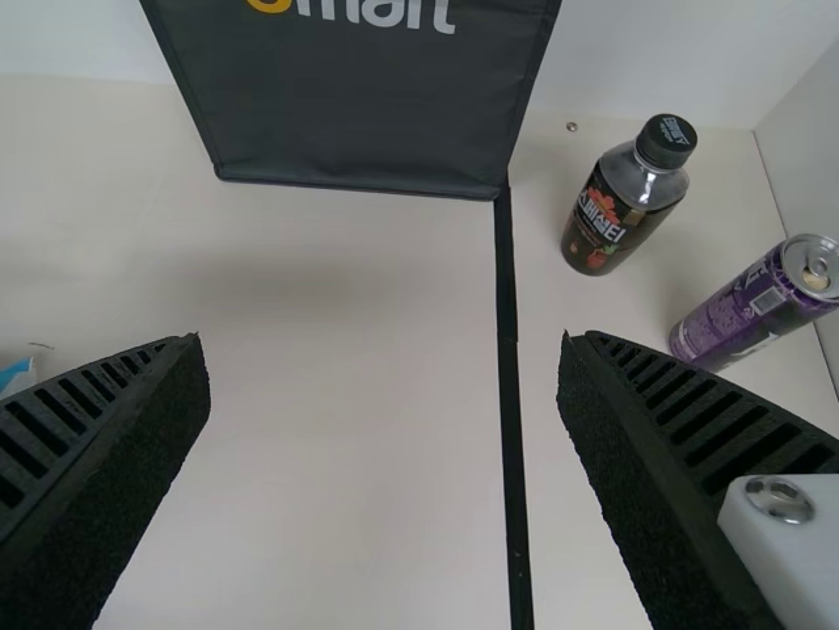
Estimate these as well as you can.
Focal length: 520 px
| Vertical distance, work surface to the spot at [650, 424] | 0.356 meters |
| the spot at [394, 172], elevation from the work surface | 0.027 meters |
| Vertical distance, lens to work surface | 0.433 meters |
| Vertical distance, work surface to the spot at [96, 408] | 0.346 meters |
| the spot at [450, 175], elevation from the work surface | 0.029 meters |
